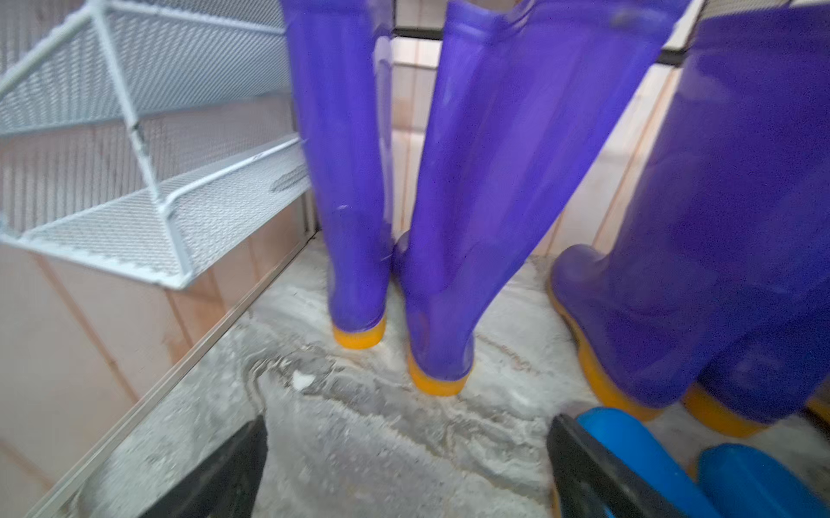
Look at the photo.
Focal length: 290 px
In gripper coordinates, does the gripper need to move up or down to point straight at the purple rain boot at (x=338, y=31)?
up
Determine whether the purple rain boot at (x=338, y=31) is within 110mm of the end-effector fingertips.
no
